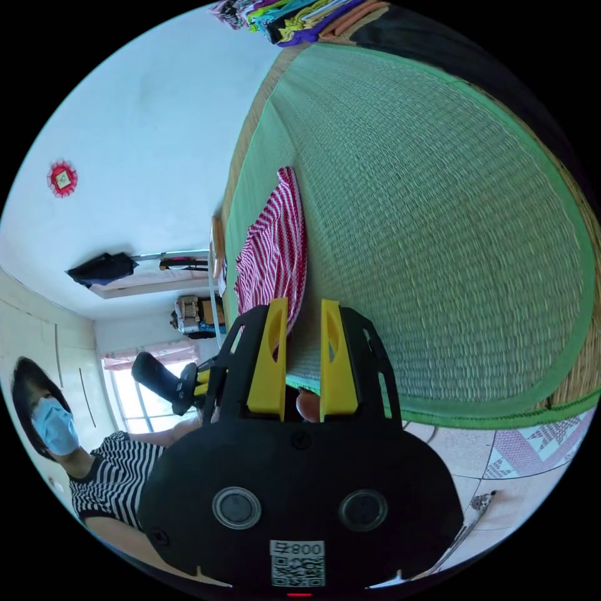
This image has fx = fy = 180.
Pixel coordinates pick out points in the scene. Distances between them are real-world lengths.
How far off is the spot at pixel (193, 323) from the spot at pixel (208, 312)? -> Around 0.36 m.
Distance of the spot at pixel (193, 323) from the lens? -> Its depth is about 2.85 m.
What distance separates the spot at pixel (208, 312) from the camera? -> The camera is 3.06 m from the spot at pixel (208, 312).
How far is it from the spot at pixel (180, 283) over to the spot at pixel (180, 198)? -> It comes to 2.02 m.
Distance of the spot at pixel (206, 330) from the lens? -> 3.17 m from the camera.
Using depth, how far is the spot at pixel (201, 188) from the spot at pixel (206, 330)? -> approx 2.82 m
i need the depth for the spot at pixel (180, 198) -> Somewhere near 0.98 m.
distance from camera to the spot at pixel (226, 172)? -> About 0.93 m.
